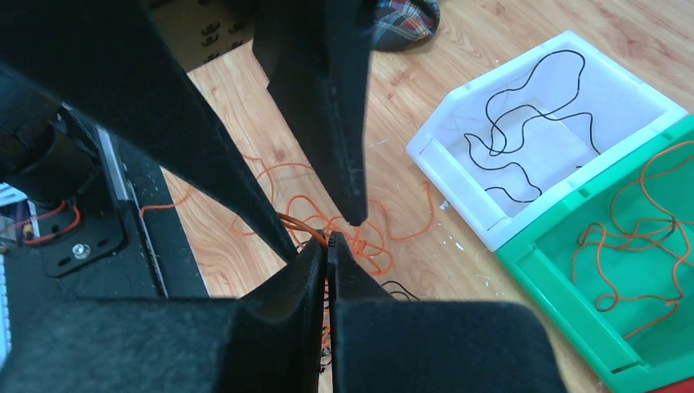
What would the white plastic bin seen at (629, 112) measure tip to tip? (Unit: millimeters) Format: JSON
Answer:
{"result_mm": 185}
